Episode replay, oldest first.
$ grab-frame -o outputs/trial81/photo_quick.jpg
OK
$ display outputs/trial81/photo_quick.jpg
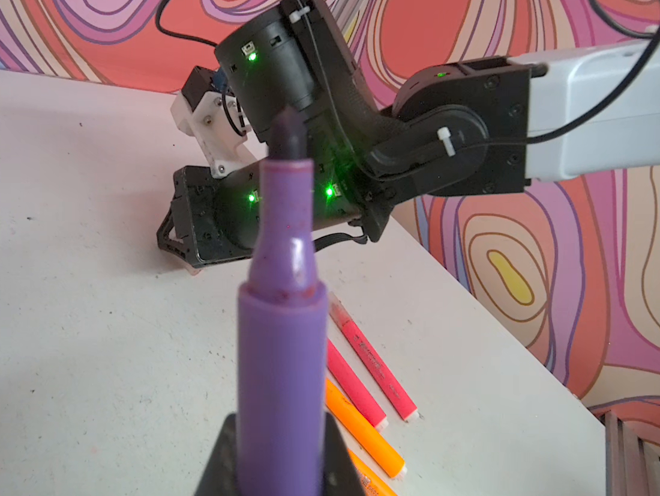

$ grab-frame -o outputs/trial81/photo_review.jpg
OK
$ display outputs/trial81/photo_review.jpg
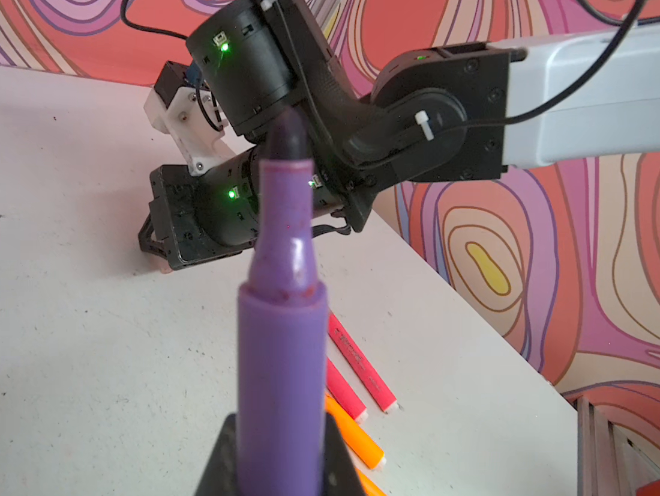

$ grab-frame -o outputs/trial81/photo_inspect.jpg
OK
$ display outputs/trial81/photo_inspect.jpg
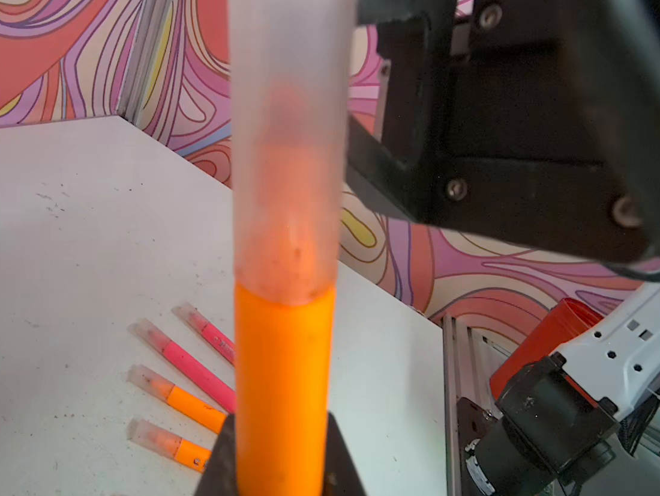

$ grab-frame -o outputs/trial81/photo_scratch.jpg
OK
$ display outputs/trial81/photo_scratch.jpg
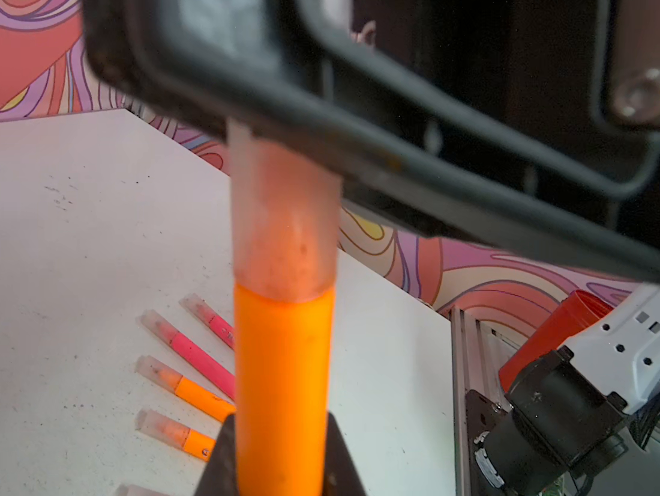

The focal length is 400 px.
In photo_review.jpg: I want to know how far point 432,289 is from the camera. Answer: 64.1 cm.
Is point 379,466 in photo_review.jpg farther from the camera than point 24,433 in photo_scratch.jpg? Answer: Yes.
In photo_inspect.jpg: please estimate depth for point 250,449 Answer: 6.2 cm.
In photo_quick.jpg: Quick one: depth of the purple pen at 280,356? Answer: 6.0 cm.
